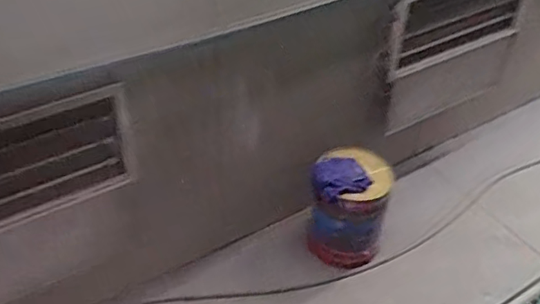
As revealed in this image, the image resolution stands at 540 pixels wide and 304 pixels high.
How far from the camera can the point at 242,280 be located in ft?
5.903

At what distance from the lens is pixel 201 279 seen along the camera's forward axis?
5.863 feet

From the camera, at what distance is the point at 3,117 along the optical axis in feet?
3.446

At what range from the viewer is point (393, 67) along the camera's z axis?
1.742 m

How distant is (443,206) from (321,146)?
0.562 meters

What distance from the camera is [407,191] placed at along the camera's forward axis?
6.953ft

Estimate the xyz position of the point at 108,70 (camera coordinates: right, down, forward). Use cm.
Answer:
(-37.0, -18.6, 126.5)

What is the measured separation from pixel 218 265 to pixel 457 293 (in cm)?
78.4

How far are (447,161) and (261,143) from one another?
3.019ft

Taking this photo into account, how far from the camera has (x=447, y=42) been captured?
1.800m

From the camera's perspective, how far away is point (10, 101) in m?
1.042

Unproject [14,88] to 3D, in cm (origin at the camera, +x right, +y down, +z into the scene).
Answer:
(-49.3, -12.2, 106.8)

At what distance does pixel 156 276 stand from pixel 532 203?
4.649 feet

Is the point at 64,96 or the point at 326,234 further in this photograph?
the point at 326,234

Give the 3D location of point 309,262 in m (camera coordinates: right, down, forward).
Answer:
(0.131, 0.370, 1.851)

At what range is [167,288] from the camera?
5.704 ft

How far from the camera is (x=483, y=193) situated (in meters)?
2.168

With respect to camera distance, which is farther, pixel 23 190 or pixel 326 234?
pixel 326 234

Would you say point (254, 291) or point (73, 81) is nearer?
point (73, 81)

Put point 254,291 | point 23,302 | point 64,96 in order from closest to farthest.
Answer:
point 64,96
point 23,302
point 254,291

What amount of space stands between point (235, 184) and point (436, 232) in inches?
30.31

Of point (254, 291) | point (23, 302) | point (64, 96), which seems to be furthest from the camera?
point (254, 291)

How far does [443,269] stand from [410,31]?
2.599 feet
